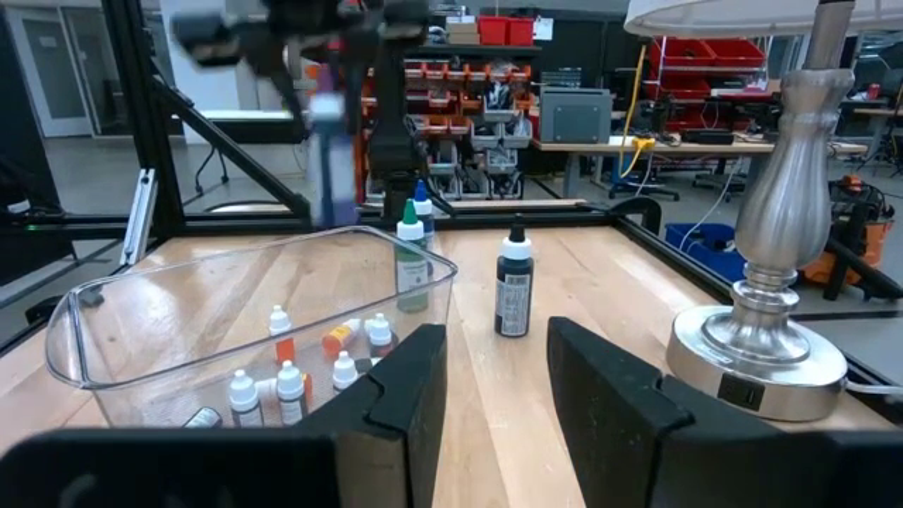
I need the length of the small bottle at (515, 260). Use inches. Approx. 4.5 in.
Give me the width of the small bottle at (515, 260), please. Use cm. Approx. 3.2 cm.
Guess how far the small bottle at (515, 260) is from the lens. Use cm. Approx. 41.3 cm.
